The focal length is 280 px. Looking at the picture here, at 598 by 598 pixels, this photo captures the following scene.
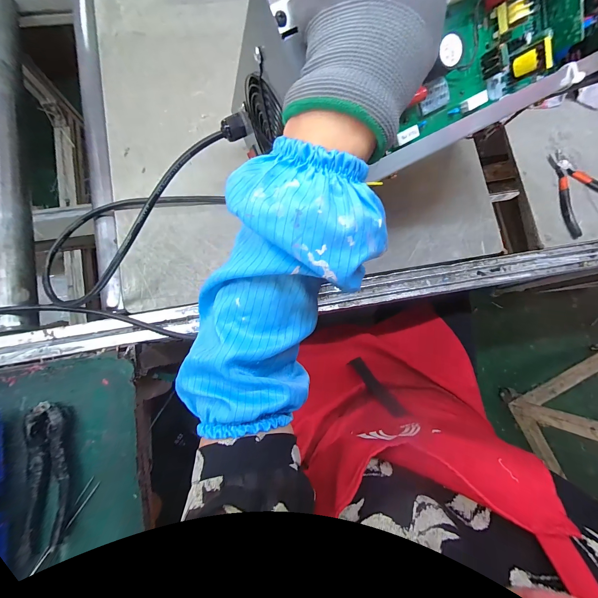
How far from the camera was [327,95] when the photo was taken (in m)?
0.143

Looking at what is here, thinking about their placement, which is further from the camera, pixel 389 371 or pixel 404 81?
pixel 389 371

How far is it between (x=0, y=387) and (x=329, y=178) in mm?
485

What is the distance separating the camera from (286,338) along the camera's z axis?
195 millimetres

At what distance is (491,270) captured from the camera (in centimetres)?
45.8

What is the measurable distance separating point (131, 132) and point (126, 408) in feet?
1.358

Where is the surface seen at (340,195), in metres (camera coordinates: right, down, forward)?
(0.023, -0.058, 0.153)

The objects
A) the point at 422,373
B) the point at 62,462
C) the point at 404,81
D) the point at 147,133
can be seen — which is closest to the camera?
the point at 404,81

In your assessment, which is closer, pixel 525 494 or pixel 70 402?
pixel 525 494

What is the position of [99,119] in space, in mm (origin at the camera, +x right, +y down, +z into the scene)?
(-331, -298, 458)

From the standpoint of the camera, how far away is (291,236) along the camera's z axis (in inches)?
5.92

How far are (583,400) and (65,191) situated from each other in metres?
2.163

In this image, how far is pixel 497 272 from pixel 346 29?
451mm

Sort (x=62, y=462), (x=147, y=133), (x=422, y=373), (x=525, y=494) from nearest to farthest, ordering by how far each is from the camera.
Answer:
(x=525, y=494)
(x=62, y=462)
(x=147, y=133)
(x=422, y=373)

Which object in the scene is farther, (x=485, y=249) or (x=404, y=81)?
(x=485, y=249)

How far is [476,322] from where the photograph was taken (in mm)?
1235

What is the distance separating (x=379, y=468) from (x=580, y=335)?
1.612m

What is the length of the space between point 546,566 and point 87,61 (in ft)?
2.694

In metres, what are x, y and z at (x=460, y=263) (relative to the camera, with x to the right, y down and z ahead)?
(0.263, -0.058, 0.449)

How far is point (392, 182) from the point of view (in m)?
0.445

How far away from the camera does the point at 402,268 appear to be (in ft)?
1.411

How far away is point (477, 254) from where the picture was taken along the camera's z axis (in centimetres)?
45.0

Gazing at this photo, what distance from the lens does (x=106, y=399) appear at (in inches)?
14.09
